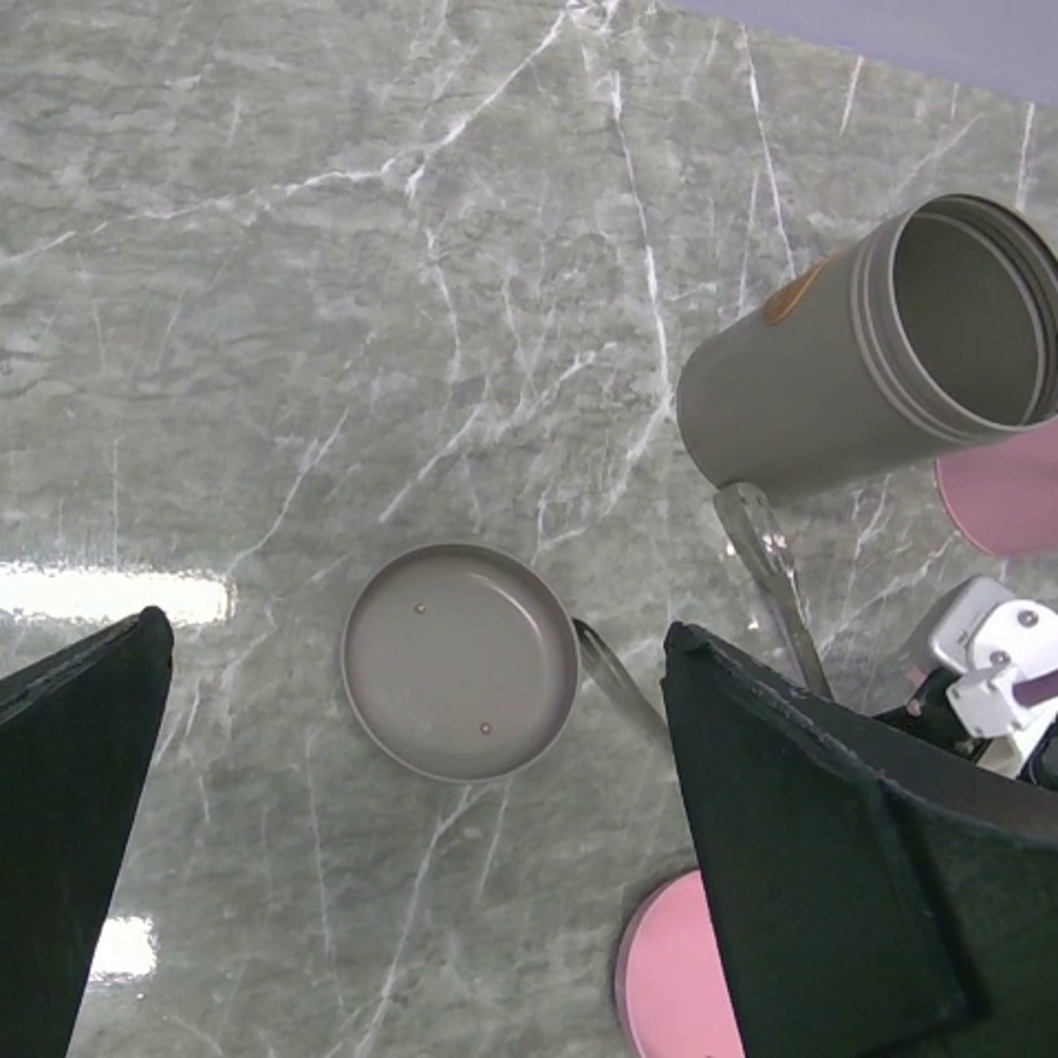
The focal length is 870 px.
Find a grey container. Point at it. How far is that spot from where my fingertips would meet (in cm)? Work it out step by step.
Where the fingertips would meet: pixel (414, 637), depth ≈ 14.9 cm
Grey container: pixel (801, 391), depth ≈ 39.0 cm
Ahead = object depth - fingertip depth = 39.0 - 14.9 = 24.1 cm
Right of the fingertips ≈ 16.6 cm
Down from the fingertips ≈ -8.3 cm
Total distance = sqrt(ahead^2 + right^2 + down^2) = sqrt(24.1^2 + 16.6^2 + (-8.3)^2) = 30.4 cm
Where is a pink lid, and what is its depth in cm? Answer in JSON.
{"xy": [675, 1001], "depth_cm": 41.5}
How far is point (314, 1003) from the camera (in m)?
0.38
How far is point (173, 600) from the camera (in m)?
0.39
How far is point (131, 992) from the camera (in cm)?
35.9
